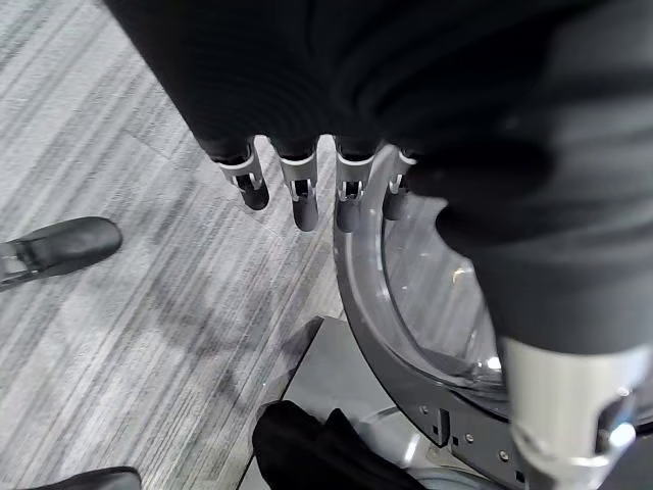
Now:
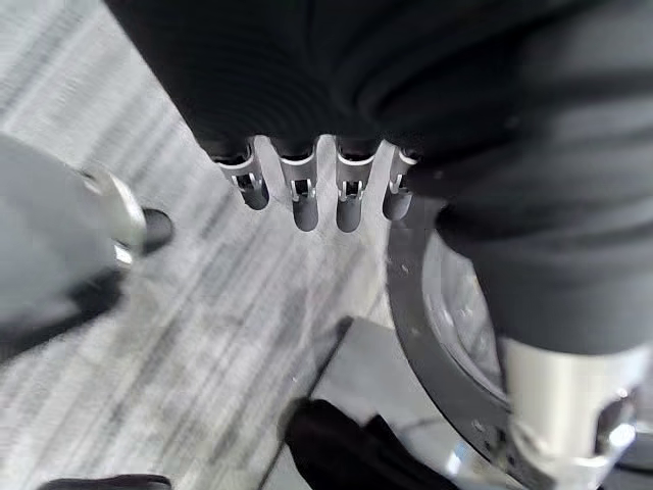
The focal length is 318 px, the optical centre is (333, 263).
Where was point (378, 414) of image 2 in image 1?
[336, 409]
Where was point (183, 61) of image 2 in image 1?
on the gripper
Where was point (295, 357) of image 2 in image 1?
[263, 361]
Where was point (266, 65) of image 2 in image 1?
on the gripper
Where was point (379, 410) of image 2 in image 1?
[339, 406]
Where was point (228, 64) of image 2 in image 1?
on the gripper
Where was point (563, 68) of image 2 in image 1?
on the gripper
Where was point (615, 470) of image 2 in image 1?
hidden
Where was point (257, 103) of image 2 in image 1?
on the gripper
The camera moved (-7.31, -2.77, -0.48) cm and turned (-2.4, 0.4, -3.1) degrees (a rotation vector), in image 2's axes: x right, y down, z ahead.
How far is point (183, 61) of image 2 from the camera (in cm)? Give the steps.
In image 1: it moves with the camera, so can't triangulate
Depth ≈ 6.3 cm
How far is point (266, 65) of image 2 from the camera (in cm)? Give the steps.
In image 1: it moves with the camera, so can't triangulate
Depth ≈ 6.0 cm
